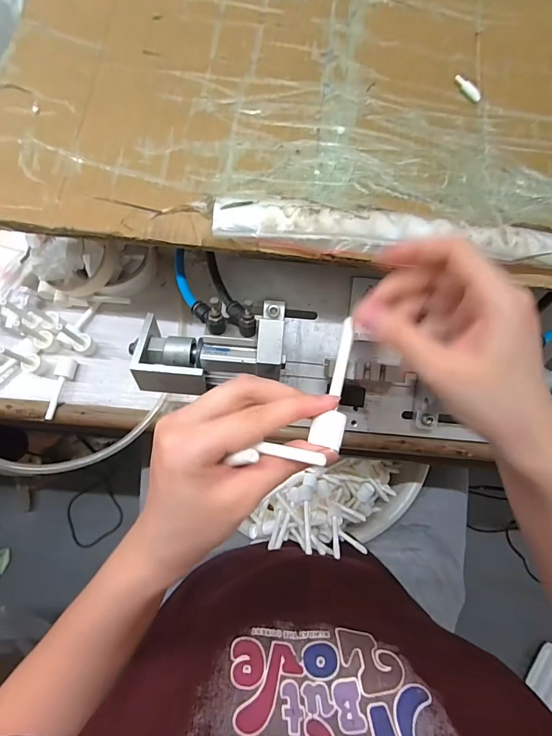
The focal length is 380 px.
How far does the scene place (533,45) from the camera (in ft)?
1.114

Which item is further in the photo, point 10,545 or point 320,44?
point 10,545

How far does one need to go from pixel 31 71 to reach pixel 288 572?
0.503 meters

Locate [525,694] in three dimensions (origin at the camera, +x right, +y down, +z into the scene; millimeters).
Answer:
(154, 202, 236)

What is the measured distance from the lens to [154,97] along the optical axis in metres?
0.323

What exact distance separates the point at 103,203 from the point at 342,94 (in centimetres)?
21.8

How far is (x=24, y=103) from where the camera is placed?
31.8 centimetres

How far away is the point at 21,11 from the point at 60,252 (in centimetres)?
21.1

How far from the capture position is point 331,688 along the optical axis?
21.8 centimetres

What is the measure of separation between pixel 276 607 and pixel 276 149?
0.368 m

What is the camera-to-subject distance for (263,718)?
200mm

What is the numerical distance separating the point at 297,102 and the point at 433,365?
0.855ft

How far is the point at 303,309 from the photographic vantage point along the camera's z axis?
0.375 m

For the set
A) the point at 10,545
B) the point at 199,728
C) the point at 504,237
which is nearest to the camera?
the point at 199,728

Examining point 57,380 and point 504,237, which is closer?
point 504,237

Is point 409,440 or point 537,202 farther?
point 409,440

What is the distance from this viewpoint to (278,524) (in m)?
0.472

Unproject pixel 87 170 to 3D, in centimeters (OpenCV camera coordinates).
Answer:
(-15.2, -16.0, 30.8)

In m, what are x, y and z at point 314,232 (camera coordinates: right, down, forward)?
(0.028, -0.098, 0.278)

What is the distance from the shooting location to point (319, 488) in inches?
19.90

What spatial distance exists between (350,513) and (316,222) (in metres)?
0.364

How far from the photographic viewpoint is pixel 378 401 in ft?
1.246

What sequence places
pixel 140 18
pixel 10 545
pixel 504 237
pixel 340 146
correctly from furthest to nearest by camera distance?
pixel 10 545
pixel 140 18
pixel 340 146
pixel 504 237
